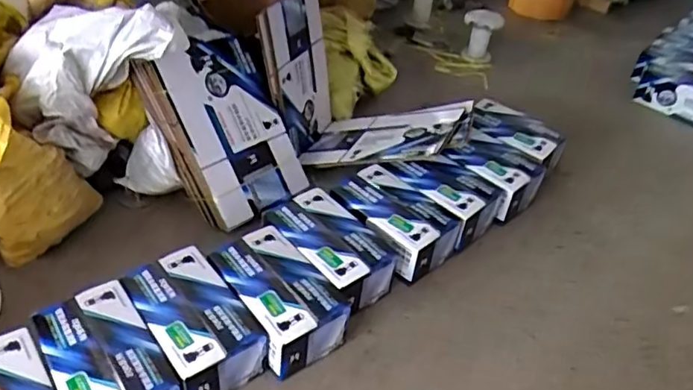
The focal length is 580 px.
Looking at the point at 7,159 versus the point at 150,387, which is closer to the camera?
the point at 150,387

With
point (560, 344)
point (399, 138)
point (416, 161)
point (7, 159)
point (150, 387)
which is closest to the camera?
point (150, 387)

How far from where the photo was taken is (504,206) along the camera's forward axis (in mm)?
2106

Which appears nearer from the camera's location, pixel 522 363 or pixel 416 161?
pixel 522 363

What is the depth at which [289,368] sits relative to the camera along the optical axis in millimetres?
1537

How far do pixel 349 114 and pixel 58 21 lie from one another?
1.148 metres

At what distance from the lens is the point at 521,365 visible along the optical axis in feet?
5.532

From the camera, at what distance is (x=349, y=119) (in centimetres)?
234.8

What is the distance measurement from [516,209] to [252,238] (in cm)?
101.6

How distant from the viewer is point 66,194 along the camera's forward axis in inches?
68.87

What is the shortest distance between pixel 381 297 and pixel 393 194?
0.373 m

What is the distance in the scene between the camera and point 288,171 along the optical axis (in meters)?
2.002

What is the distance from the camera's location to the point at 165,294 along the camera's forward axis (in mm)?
1513

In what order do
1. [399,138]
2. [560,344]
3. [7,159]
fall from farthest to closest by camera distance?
1. [399,138]
2. [560,344]
3. [7,159]

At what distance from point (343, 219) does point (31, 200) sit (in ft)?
2.988

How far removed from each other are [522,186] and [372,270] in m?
0.755

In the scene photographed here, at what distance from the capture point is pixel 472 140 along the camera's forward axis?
7.209ft

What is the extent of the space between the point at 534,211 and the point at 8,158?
5.748ft

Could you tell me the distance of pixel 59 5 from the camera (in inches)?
68.37

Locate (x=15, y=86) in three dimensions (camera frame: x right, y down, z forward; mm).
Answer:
(-933, -304, 1635)

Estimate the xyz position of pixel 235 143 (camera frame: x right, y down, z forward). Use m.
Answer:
(-0.361, -0.167, 1.896)

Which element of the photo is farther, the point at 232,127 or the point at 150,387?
the point at 232,127

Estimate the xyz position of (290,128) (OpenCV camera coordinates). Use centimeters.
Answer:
(-20.8, -24.5, 215.3)
